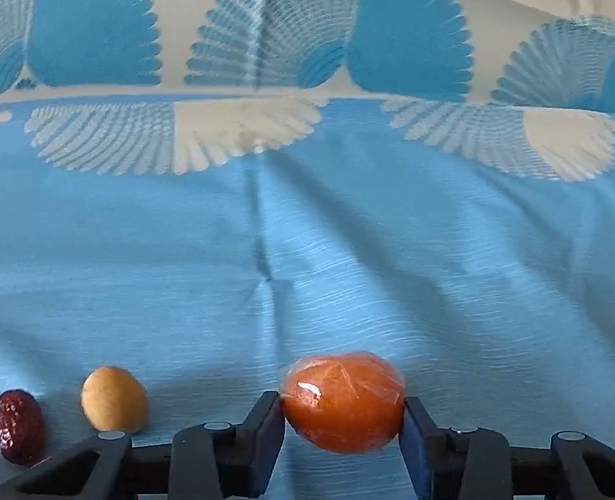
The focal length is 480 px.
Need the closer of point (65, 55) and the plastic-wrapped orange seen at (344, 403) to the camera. plastic-wrapped orange seen at (344, 403)
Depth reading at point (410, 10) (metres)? 0.399
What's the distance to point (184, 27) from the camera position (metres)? 0.382
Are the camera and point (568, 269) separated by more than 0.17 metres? yes
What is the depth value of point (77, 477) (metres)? 0.075
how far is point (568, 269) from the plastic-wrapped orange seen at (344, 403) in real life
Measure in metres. 0.196
